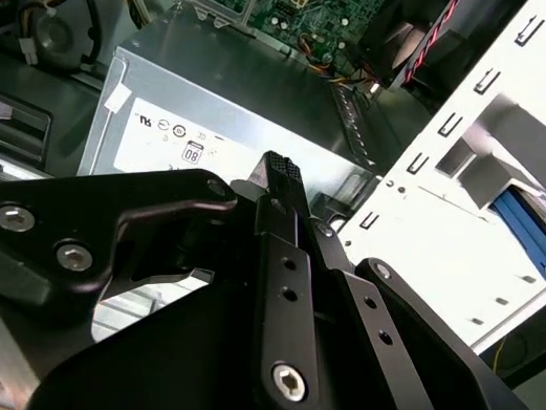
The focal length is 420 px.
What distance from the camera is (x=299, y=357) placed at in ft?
0.227

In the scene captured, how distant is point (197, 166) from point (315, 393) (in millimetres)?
166

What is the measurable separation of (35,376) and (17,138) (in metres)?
0.190

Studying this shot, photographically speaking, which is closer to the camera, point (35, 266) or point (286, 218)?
point (35, 266)

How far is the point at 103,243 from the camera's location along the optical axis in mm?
76

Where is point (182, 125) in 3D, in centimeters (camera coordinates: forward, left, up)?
(20.3, 4.5, 3.9)

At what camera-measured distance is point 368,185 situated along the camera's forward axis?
0.712 ft

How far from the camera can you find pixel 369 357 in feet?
0.258

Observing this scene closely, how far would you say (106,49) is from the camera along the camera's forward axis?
327 mm

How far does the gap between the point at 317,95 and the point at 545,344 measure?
1.941 m

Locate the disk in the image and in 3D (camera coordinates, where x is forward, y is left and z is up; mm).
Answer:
(545, 252), at (302, -193, -34)

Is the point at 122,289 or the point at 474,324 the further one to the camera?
the point at 474,324

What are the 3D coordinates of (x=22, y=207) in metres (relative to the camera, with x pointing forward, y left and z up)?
(0.074, 0.047, 0.000)

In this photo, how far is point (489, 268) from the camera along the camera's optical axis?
0.464m

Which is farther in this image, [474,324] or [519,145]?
[474,324]

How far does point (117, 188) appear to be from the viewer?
0.305 feet

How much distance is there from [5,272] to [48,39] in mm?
323

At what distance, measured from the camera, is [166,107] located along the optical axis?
0.198 meters
